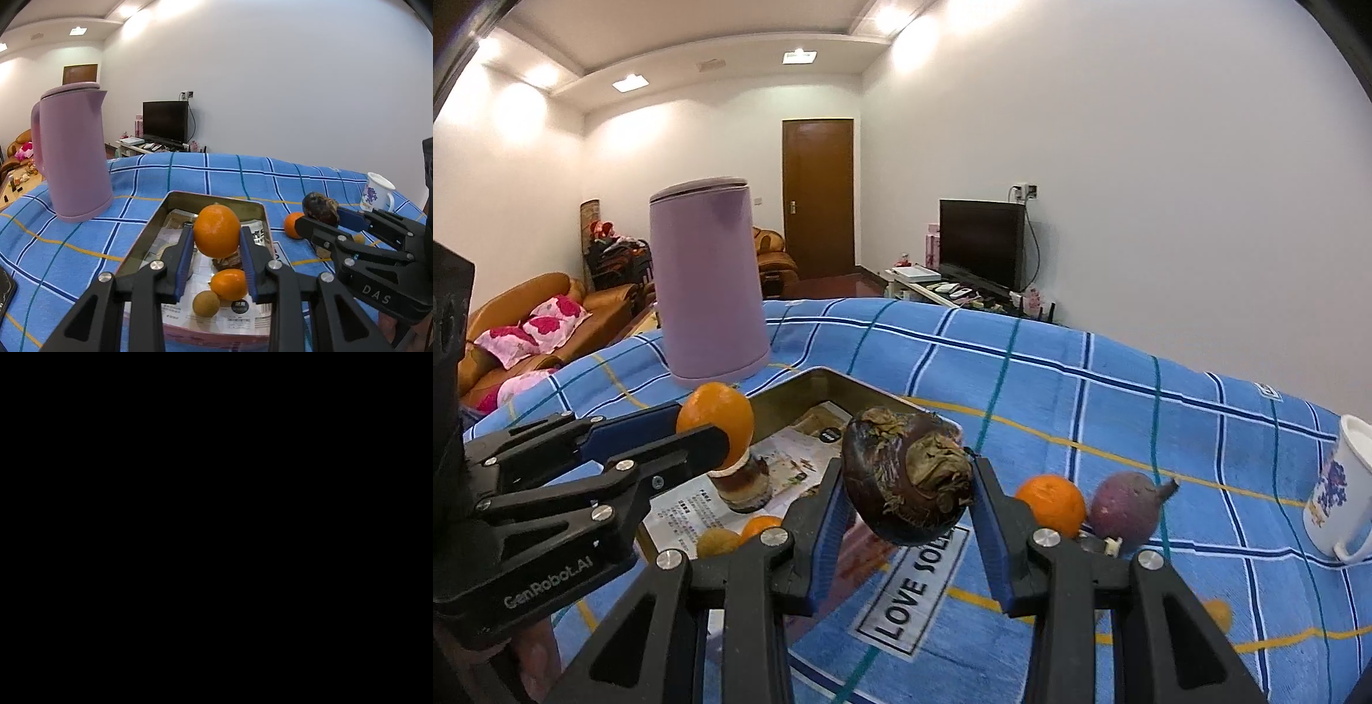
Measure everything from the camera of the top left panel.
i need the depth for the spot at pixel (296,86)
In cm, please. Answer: Approximately 115.1cm.
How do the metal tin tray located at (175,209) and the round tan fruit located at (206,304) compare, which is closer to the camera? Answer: The round tan fruit sits closer.
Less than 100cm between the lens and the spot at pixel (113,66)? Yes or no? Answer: no
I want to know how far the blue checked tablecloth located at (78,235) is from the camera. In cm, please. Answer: About 20.0cm from the camera.
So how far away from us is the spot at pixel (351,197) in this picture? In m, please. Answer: Roughly 0.394m from the viewpoint.
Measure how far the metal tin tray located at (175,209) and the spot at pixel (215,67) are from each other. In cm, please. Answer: About 163.1cm.
